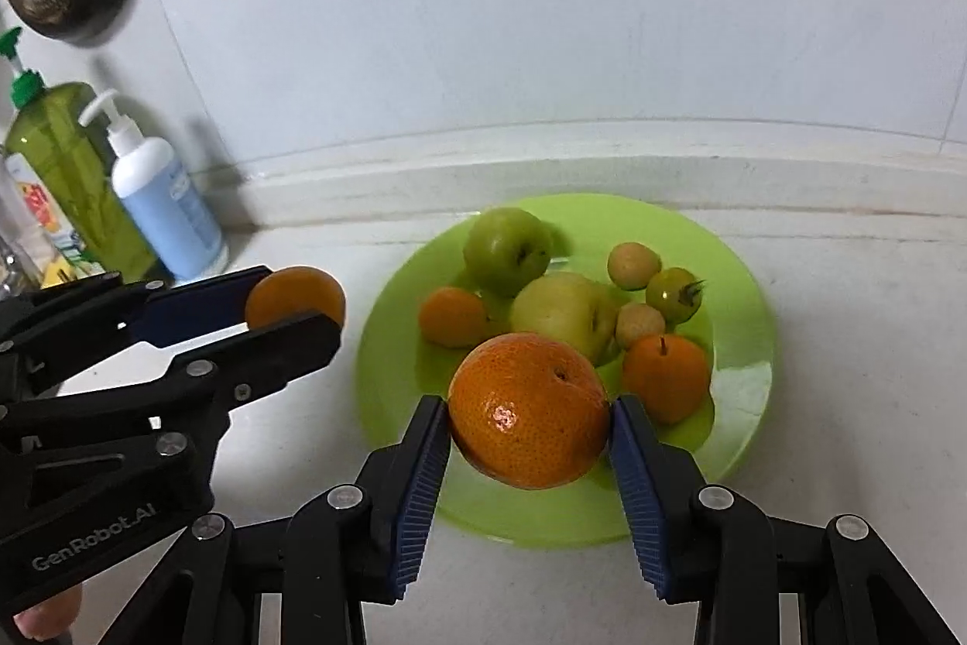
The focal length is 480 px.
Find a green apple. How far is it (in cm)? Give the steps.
Location: (507, 241)
Endpoints: (489, 292), (524, 210)
Apparent size = √((524 - 489)² + (292 - 210)²) = 89 px
True size ≈ 5.0 cm
Distance = focal length · true size / apparent size = 480 · 5.0 / 89 = 27.0 cm
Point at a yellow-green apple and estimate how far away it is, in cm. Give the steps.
Location: (561, 313)
Endpoints: (520, 291), (614, 331)
Apparent size = √((614 - 520)² + (331 - 291)²) = 102 px
True size ≈ 4.9 cm
Distance = focal length · true size / apparent size = 480 · 4.9 / 102 = 23.1 cm
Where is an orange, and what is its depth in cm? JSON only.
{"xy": [293, 294], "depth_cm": 14.2}
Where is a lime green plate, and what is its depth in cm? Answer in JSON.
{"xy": [742, 288], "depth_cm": 24.4}
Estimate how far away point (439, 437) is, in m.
0.11
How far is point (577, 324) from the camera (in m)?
0.21
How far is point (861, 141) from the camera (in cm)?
27.1
